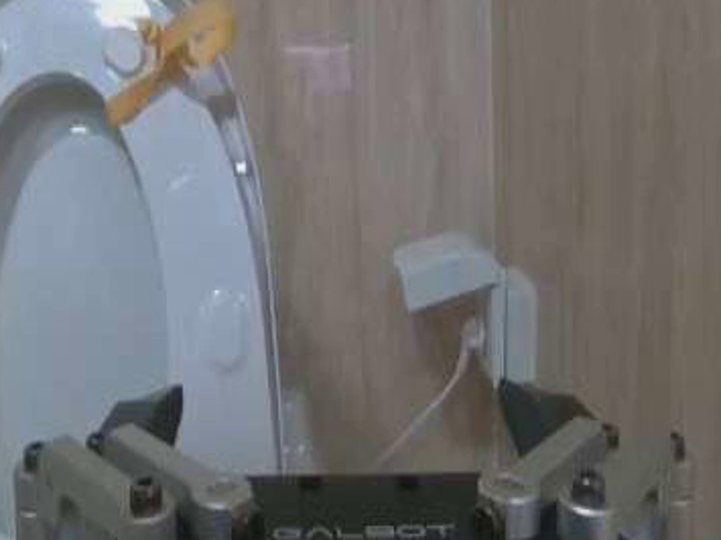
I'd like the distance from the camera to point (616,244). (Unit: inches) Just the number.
23
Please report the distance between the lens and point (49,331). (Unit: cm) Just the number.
58
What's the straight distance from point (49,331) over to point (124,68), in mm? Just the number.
193
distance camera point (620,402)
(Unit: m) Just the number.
0.60
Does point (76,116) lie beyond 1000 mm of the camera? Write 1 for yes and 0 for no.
0
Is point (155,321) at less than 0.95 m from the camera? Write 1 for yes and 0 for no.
1
